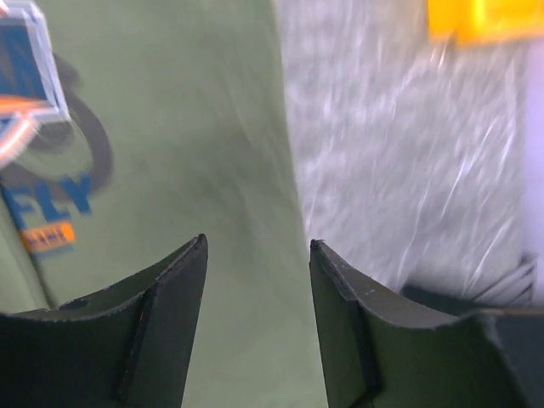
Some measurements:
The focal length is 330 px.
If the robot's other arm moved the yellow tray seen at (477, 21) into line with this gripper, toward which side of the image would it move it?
Left
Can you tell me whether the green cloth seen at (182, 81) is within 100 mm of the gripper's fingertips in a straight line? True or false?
False
